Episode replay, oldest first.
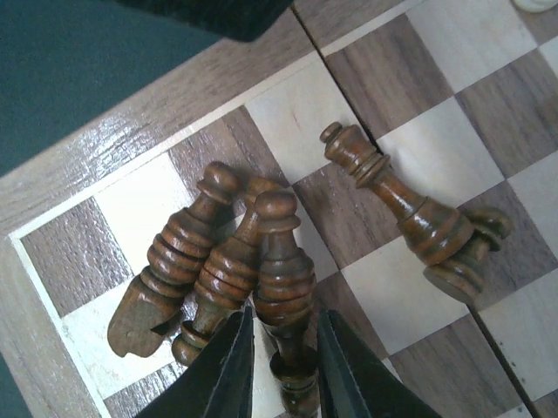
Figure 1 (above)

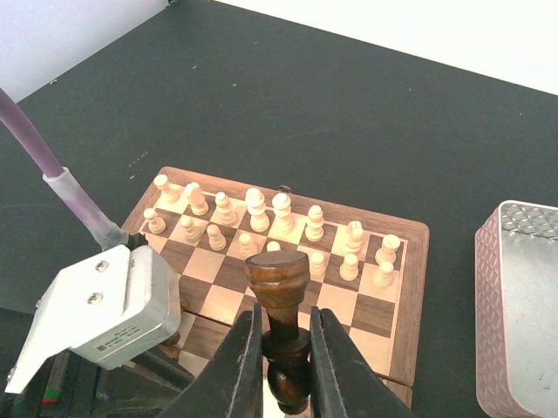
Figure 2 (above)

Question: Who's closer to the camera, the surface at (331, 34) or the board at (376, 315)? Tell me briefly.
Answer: The nearer one is the board at (376, 315).

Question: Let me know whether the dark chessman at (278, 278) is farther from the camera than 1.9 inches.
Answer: yes

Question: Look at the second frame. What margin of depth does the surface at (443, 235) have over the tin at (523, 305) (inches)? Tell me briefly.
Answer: Around 1.9 inches, I think.

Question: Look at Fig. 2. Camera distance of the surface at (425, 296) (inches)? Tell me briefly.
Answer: Depth: 12.0 inches.

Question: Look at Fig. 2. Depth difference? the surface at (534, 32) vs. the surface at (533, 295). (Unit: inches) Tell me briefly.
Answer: 5.9 inches behind.

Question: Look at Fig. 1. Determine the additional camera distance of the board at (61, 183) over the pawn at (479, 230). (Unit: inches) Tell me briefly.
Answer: Something like 0.8 inches.

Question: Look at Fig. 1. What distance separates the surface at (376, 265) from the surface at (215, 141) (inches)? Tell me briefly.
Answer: The distance is about 2.5 inches.

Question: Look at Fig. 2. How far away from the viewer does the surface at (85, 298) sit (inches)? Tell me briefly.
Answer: Depth: 5.6 inches.

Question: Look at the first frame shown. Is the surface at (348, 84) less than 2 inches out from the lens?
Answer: no

